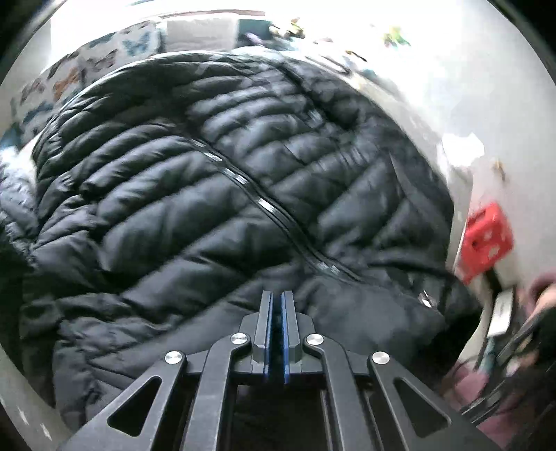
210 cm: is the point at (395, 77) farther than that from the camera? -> no
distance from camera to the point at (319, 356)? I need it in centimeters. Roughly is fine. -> 7
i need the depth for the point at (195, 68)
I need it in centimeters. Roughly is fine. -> 24
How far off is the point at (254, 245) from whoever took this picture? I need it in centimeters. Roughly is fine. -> 15
